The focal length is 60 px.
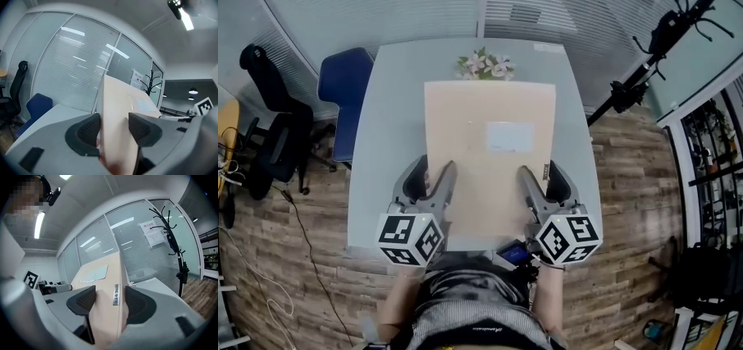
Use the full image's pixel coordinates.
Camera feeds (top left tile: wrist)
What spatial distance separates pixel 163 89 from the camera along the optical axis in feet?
5.06

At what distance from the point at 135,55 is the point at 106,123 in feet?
4.50

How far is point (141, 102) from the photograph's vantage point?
144 millimetres

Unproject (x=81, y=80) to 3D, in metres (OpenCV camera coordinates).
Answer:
(-0.389, -0.089, 0.786)

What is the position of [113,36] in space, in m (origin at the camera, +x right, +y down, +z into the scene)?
(0.059, -0.974, 0.878)

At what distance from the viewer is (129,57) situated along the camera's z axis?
101.7 centimetres

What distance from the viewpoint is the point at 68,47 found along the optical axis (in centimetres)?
66.3

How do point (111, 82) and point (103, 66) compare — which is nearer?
point (111, 82)

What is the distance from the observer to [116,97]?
0.400 feet

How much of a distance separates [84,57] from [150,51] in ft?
5.65

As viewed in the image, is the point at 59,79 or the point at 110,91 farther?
the point at 59,79

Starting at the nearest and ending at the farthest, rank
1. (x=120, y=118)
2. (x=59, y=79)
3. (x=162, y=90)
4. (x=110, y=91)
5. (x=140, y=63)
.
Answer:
(x=120, y=118)
(x=110, y=91)
(x=59, y=79)
(x=140, y=63)
(x=162, y=90)

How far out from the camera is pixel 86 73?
802 mm

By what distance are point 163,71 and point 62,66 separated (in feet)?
8.76

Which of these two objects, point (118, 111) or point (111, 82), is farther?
point (111, 82)

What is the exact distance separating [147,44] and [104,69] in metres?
1.51

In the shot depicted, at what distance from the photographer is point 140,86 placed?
113.6 cm

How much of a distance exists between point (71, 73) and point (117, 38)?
102.8 cm

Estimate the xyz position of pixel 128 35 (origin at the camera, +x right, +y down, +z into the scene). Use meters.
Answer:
(0.430, -1.162, 0.988)

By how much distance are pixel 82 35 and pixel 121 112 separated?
1168 mm

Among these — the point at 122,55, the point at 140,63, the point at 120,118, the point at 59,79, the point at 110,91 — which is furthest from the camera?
the point at 140,63

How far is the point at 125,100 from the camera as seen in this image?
126 mm

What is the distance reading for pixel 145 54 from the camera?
3.856 feet
